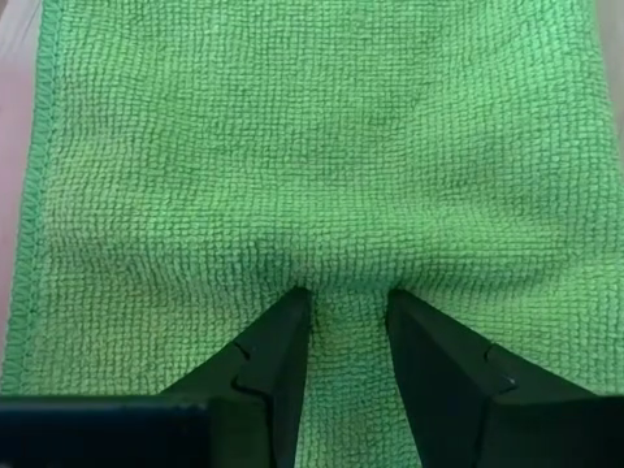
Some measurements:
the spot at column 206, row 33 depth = 11.4 centimeters
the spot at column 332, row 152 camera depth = 11.1 centimeters
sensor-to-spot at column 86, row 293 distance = 10.5 centimeters
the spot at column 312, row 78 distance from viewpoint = 11.3 centimeters
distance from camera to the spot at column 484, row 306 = 10.5 centimeters
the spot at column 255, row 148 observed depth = 11.0 centimeters
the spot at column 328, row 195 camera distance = 10.7 centimeters
